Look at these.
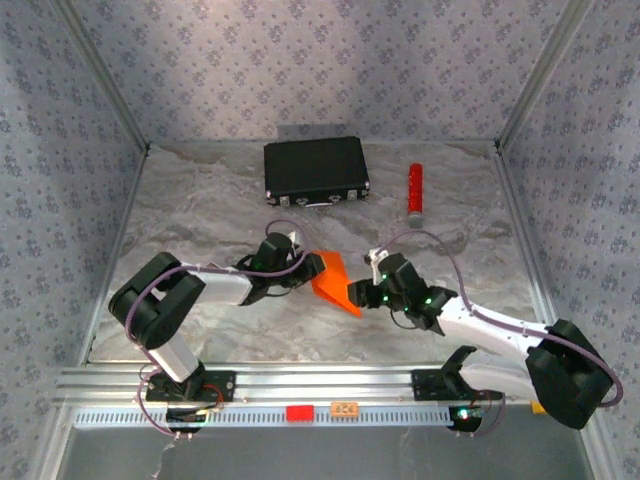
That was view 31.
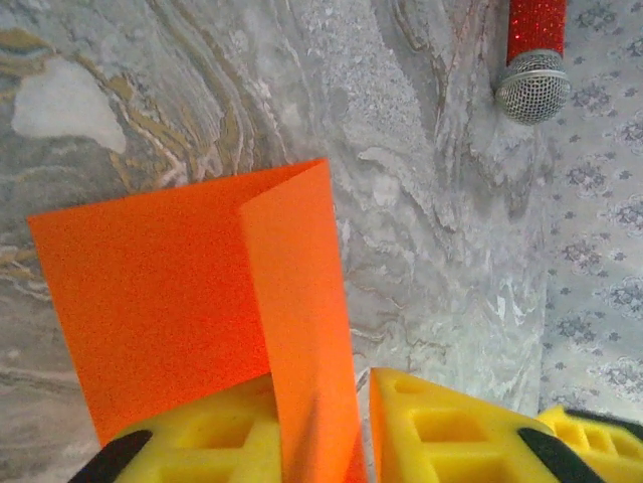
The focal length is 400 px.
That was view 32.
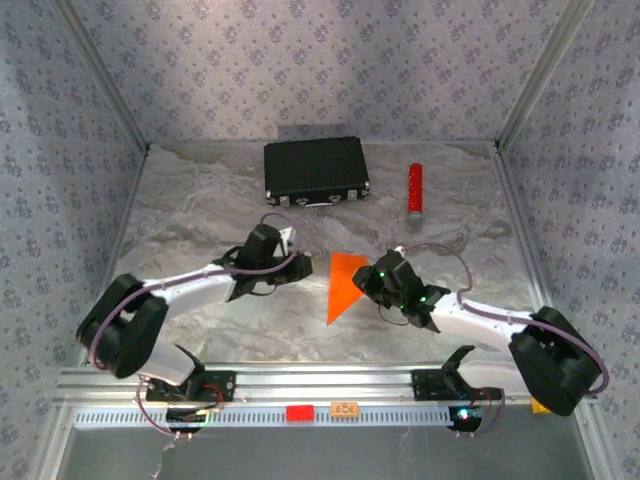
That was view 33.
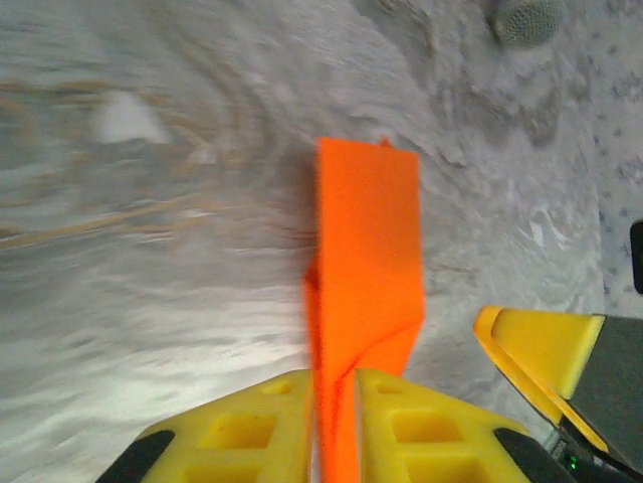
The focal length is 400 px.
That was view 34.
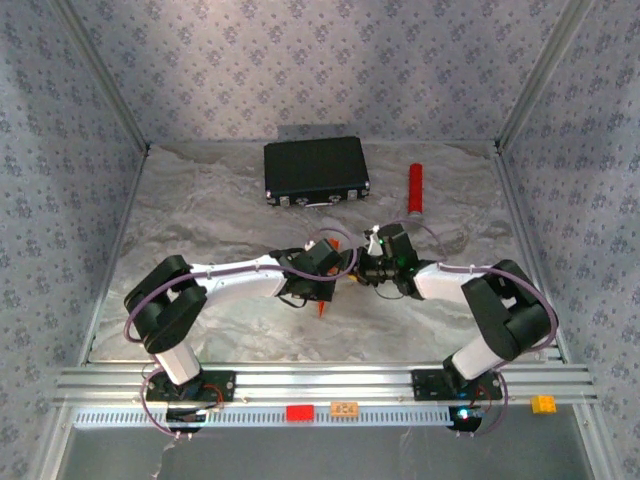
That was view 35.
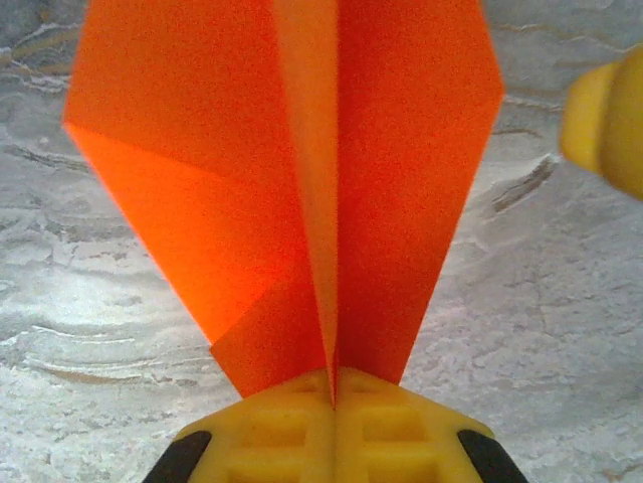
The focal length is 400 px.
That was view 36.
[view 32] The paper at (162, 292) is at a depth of 9.9 centimetres.
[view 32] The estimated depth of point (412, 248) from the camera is 21.3 centimetres.
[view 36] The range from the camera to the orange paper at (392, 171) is 7.3 centimetres.
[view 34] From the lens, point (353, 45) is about 20.6 centimetres away.
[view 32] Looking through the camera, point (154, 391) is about 10.0 centimetres away.
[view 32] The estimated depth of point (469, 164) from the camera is 27.4 centimetres.
